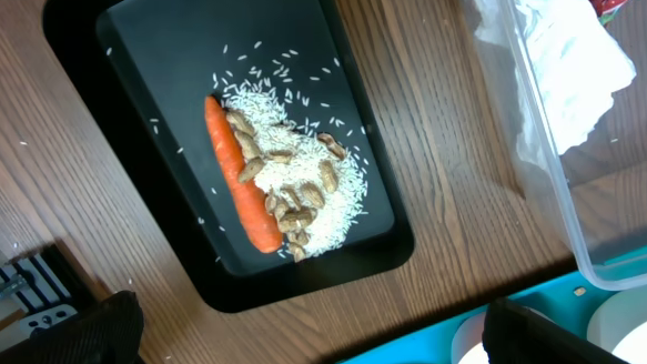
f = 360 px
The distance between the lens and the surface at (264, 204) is 284 millimeters.
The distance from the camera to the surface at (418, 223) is 314 millimeters.
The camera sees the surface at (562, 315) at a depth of 339 millimeters.
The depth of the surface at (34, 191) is 315 millimeters.
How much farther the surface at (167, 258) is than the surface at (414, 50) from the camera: 70 millimeters.
